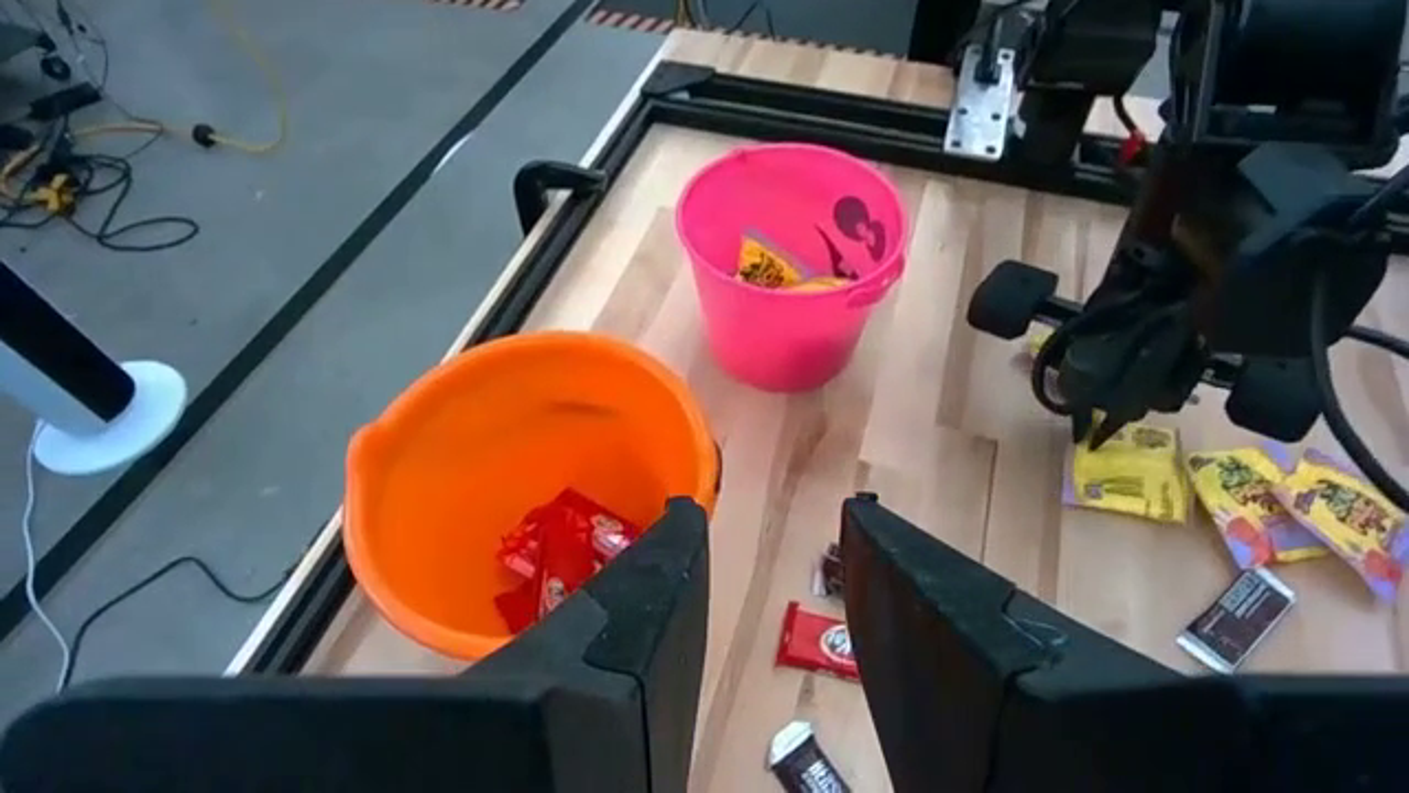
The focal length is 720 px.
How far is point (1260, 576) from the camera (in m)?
0.415
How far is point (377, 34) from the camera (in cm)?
252.7
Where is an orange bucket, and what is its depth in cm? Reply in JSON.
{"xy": [551, 410], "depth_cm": 39.9}
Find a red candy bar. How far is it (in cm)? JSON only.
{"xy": [815, 646], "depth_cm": 39.7}
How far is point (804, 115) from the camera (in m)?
0.689
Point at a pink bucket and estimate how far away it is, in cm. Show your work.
Position in the image: (800, 194)
Endpoints: (770, 146), (833, 376)
Apparent size = √((833 - 770)² + (376 - 146)²) = 238 px
Real size ≈ 16.6 cm
Distance from the camera = focal length · real size / apparent size = 720 · 16.6 / 238 = 50.2 cm
